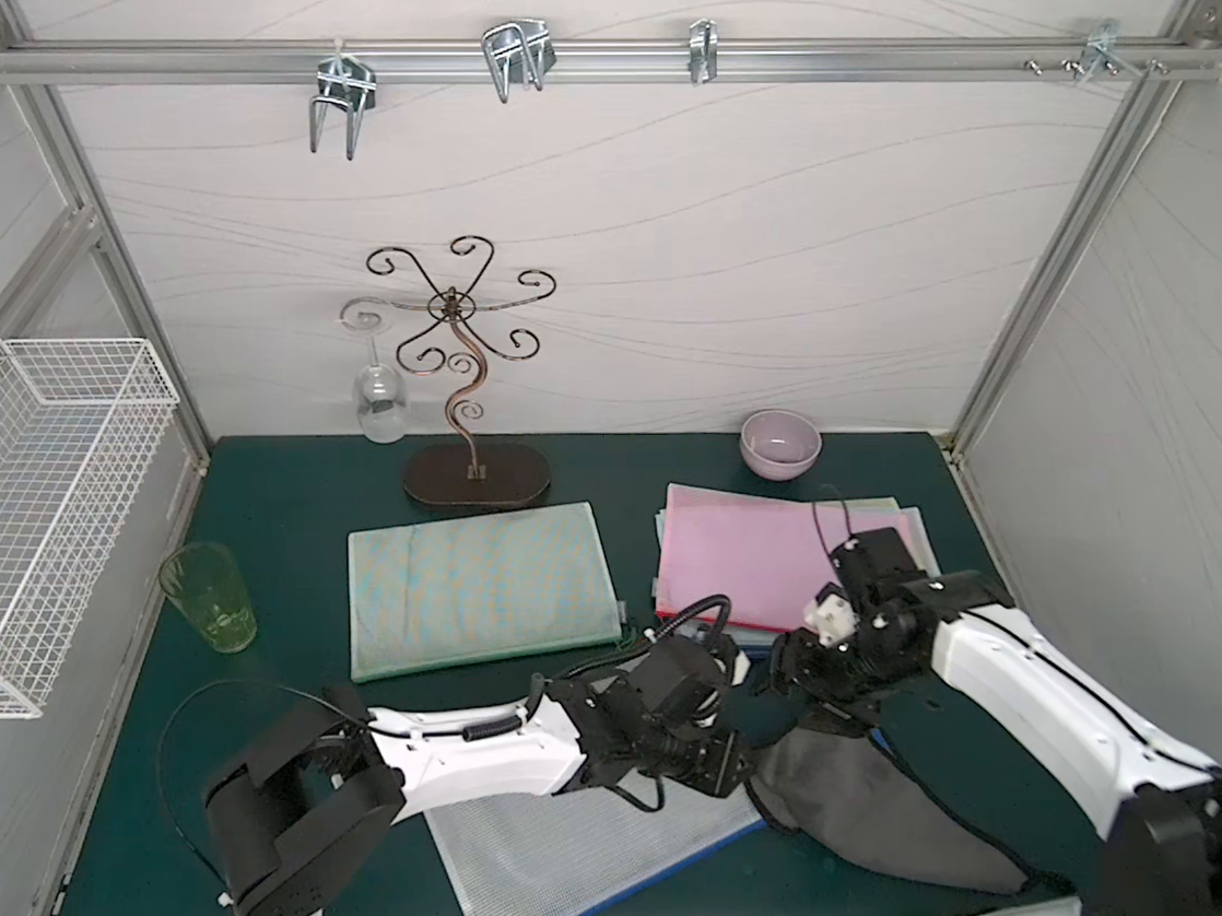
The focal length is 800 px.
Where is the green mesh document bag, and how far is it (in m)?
(507, 587), 1.035 m
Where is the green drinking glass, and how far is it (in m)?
(203, 580), 0.963 m
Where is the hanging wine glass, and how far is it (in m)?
(380, 391), 0.980 m
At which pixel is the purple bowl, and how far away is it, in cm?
(776, 444), 119.7 cm
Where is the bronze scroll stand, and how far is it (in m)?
(467, 473), 1.177 m
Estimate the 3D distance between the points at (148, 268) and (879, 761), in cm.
108.1
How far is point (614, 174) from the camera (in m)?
0.944
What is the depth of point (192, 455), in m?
1.244
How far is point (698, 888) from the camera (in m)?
0.829
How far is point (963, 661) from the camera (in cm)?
58.5
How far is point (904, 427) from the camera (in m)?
1.204
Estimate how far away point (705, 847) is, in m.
0.847
